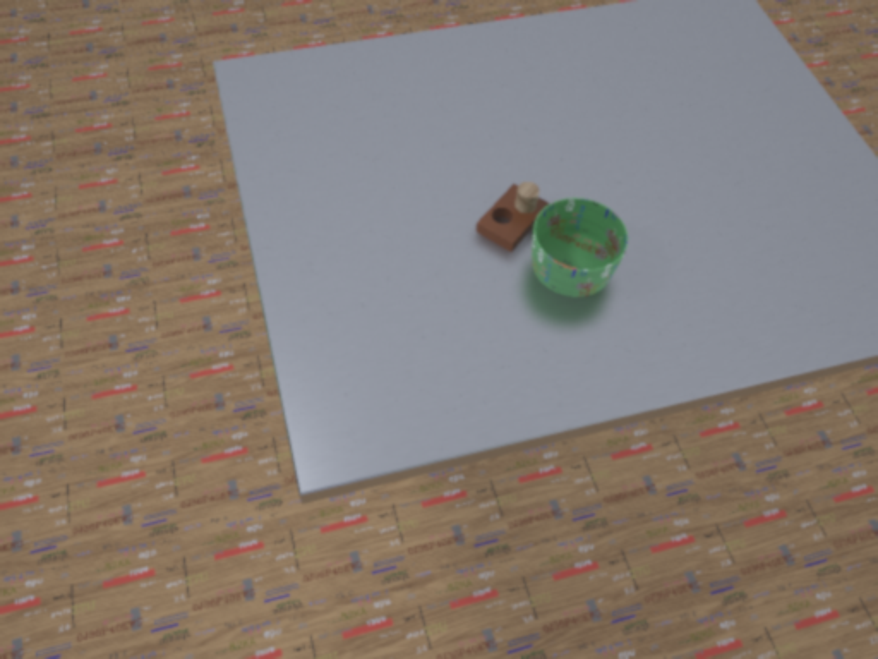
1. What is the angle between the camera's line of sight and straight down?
Around 33°.
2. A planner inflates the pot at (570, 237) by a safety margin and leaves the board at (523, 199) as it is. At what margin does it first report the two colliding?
Around 0.02 m.
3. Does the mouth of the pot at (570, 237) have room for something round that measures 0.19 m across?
No.
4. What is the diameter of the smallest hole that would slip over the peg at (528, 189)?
Around 0.03 m.
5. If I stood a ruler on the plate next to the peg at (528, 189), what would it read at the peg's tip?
Around 0.03 m.
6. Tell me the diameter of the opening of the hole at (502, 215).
Around 0.03 m.
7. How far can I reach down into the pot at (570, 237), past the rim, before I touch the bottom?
Around 0.06 m.
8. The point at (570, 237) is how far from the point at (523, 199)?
Around 0.08 m.
